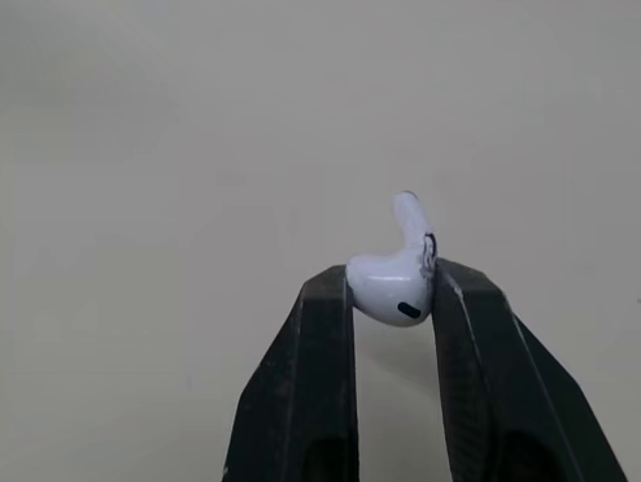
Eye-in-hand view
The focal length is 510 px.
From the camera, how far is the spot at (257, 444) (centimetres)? 6.2 centimetres.
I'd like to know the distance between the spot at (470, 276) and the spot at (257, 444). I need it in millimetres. 44 millimetres.
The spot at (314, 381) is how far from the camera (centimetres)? 6.6 centimetres.
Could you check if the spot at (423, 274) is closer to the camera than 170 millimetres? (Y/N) Y.
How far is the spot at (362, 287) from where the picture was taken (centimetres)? 9.0 centimetres.
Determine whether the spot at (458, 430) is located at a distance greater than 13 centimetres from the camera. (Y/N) N.
